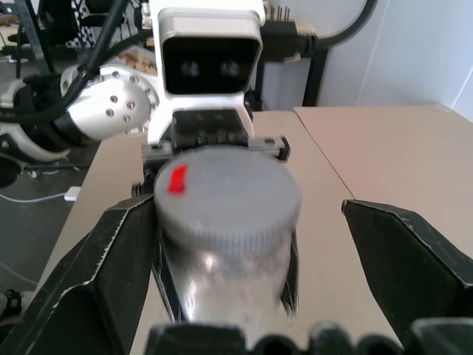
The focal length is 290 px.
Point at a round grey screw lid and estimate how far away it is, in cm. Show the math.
Location: (225, 199)
Edge pixels: (154, 191), (300, 206)
Apparent size = √((300 - 154)² + (206 - 191)²) = 147 px
Real size ≈ 4.4 cm
Distance from the camera = focal length · real size / apparent size = 290 · 4.4 / 147 = 8.7 cm
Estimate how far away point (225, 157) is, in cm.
10.5
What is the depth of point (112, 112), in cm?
20.7
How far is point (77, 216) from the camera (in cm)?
36.3
